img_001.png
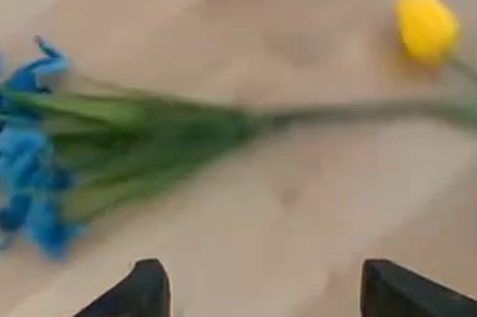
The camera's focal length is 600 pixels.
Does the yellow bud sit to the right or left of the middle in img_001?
Right
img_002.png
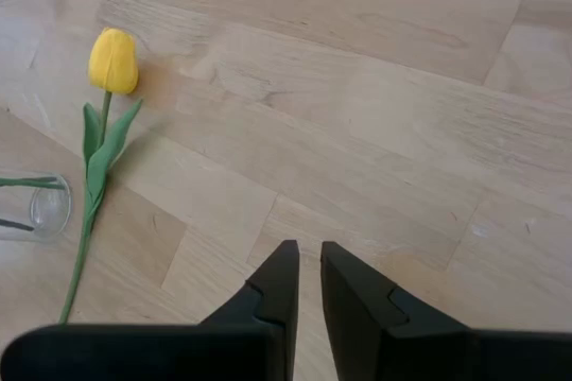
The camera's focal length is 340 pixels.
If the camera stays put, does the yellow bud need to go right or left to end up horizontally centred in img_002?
Right
